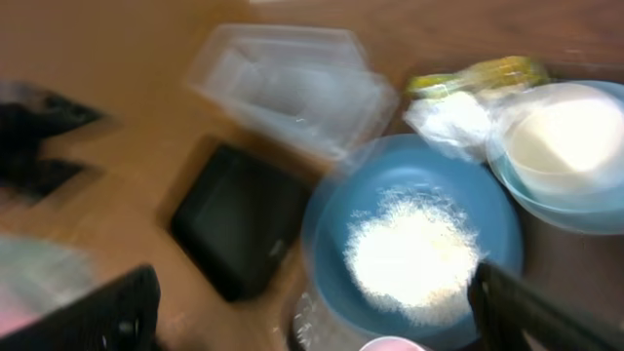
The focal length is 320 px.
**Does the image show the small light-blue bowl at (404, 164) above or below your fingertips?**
above

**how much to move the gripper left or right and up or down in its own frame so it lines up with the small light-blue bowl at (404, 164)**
right 4.2 in / down 2.8 in

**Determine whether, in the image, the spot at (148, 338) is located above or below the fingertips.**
below

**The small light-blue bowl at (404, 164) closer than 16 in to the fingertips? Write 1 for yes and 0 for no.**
1

